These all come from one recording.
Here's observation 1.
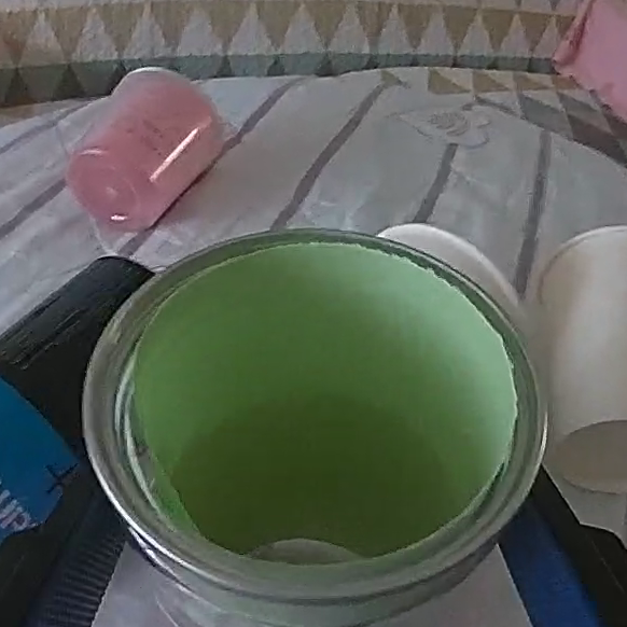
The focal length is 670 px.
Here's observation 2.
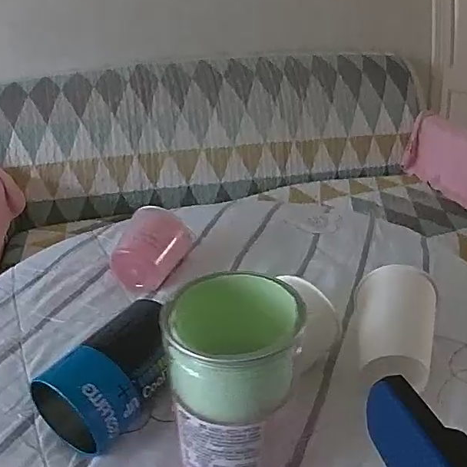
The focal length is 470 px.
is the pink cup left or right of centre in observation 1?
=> left
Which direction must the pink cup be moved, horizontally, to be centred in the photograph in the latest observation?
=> right
